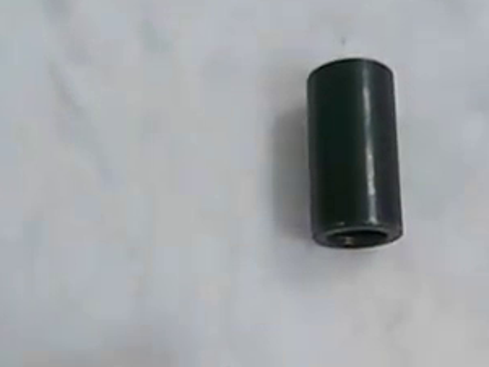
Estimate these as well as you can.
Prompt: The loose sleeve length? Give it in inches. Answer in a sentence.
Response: I'd guess 1.5 in.

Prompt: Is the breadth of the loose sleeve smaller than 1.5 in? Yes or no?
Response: yes

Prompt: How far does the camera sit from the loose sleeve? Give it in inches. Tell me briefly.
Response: Approximately 5.7 in.

